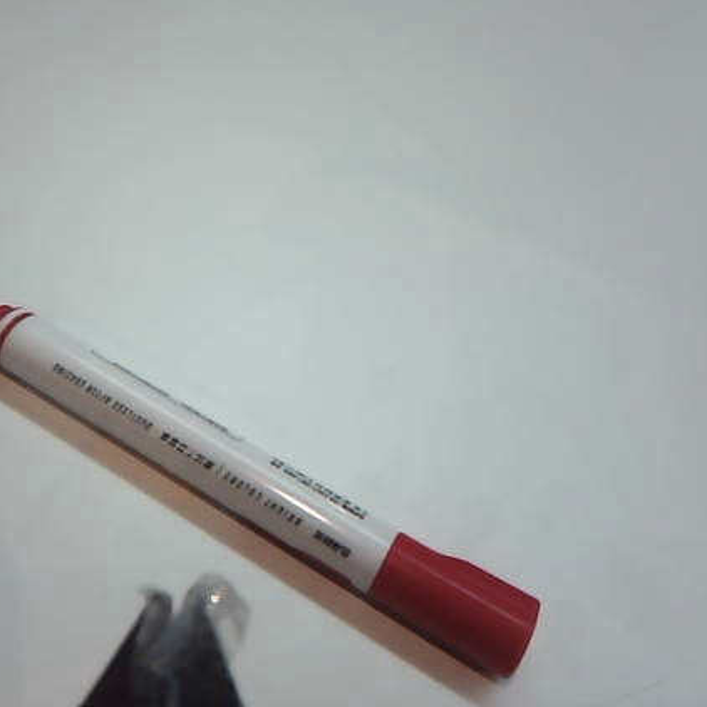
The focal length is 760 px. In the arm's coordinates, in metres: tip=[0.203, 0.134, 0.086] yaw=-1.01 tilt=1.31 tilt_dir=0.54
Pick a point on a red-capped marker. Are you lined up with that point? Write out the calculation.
Red-capped marker: pixel (258, 481)
Spot straight below the gripper: below the picture
Offset right in the picture ≈ 0.013 m
Offset up in the picture ≈ 0.049 m
Picture right, in the arm's axes = (cos(yaw), sin(yaw)) = (cos(-1.01), sin(-1.01)) = (0.532, -0.847)
Picture up, in the arm's axes = (-sin(yaw), cos(yaw)) = (0.847, 0.532)
Move = offset right · picture right + offset up · picture up = 0.013 · (0.532, -0.847) + 0.049 · (0.847, 0.532) = (0.048, 0.015) m
New position = tip + move = (0.203, 0.134) + (0.048, 0.015) = (0.251, 0.149) m
Length of the move = √(0.048² + 0.015²) = 0.050 m
Lined up (within 0.02 m)? 0.050 ≥ 0.02, so no
